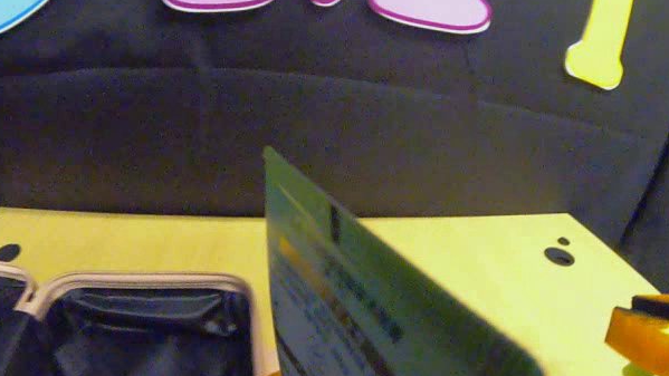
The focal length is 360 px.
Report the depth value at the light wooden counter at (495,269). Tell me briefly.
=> Roughly 45 centimeters from the viewpoint.
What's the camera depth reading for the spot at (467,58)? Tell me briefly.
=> It's roughly 38 centimeters from the lens.
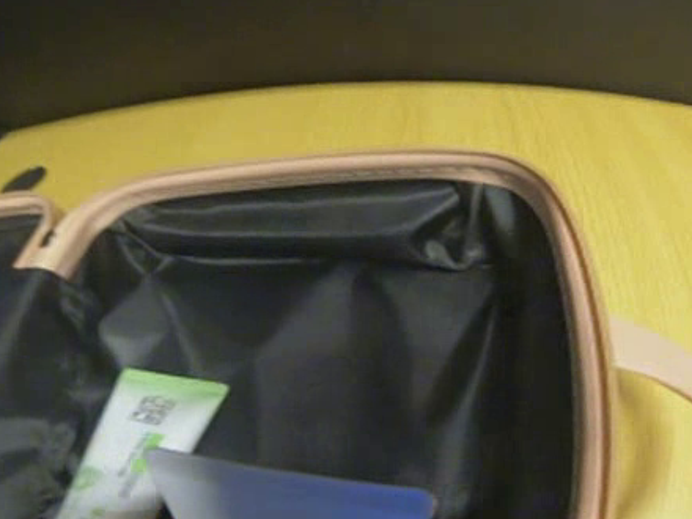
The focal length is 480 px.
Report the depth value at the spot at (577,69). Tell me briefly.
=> Roughly 33 centimeters from the viewpoint.
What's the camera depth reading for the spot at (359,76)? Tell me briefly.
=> It's roughly 40 centimeters from the lens.
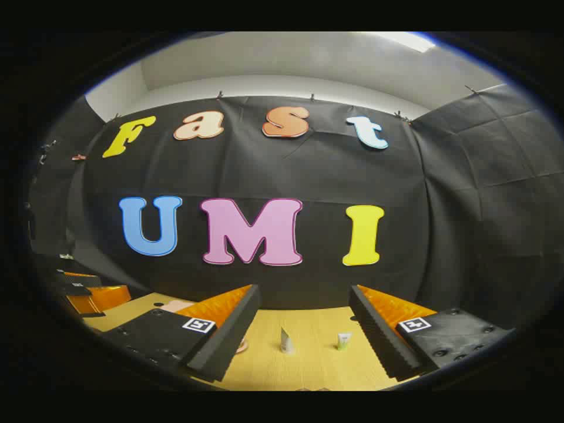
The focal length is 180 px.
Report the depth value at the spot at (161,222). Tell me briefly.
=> Roughly 59 centimeters from the viewpoint.
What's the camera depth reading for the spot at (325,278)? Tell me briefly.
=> It's roughly 63 centimeters from the lens.
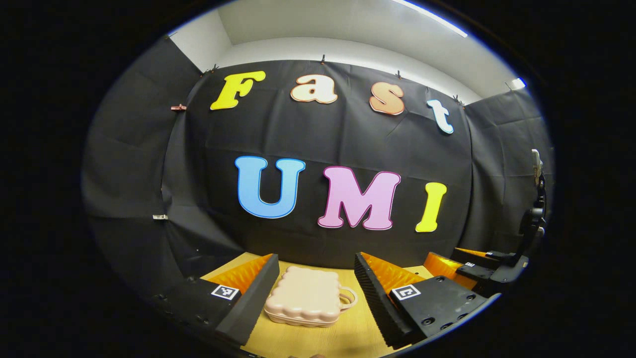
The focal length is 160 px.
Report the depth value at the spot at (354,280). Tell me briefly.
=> Roughly 66 centimeters from the viewpoint.
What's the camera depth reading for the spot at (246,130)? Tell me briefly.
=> It's roughly 71 centimeters from the lens.
